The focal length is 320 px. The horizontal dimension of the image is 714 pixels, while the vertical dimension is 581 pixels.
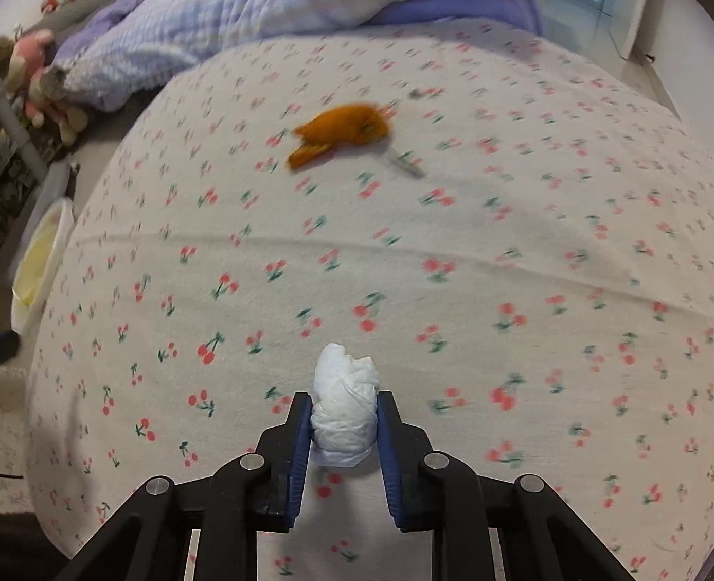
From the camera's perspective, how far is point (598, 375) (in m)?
0.127

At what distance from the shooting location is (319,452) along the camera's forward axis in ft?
0.344

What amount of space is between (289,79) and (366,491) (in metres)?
0.325

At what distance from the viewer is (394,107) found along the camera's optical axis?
210mm

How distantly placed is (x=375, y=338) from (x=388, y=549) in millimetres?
101

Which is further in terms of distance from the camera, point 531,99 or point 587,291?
point 531,99

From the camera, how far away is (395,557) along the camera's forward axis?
105 millimetres

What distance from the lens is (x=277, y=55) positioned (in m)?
0.279

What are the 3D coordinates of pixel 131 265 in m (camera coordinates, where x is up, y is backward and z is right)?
(0.023, -0.189, -0.163)

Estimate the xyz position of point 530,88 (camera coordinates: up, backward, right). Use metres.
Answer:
(0.187, -0.214, 0.157)

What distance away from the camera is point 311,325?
15.3cm

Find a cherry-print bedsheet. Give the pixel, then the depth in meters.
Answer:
(445, 278), 0.154 meters

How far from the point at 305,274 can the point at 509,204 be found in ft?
0.406

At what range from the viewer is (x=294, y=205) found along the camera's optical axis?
0.604ft

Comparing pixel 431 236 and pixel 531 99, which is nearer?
pixel 431 236

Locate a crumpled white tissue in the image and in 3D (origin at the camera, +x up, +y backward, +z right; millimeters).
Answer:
(344, 407), at (-40, -104, -4)

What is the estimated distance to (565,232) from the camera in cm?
15.8

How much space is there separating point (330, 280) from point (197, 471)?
0.406 feet

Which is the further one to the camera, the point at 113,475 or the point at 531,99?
the point at 531,99
